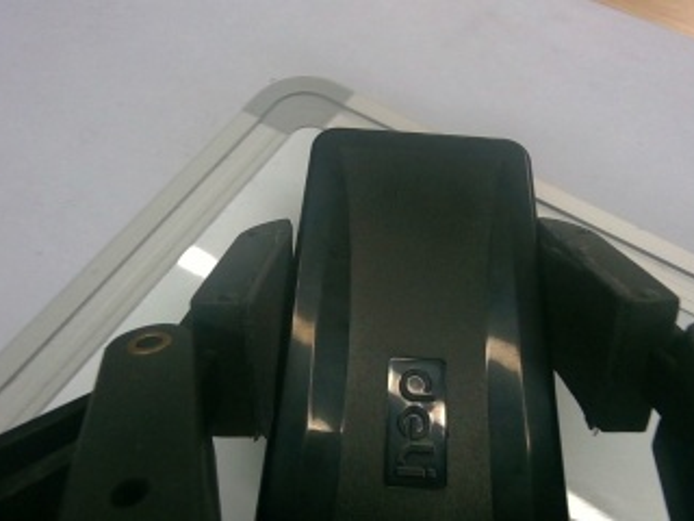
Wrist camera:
Prompt: what is distance of the spot at pixel (9, 337) to the camera
A rough figure will do.
Response: 13 cm

Prompt: Which of the two, the small embossed logo plate at pixel (415, 424) or the spot at pixel (194, 168), is further from the camera?
Response: the spot at pixel (194, 168)

Prompt: I'm wondering how far the spot at pixel (660, 296) is from the small embossed logo plate at pixel (415, 424). A rough figure will do.
Response: 4 cm

Prompt: Need depth of the spot at pixel (315, 326) from the camera. A rough figure will do.
Response: 8 cm

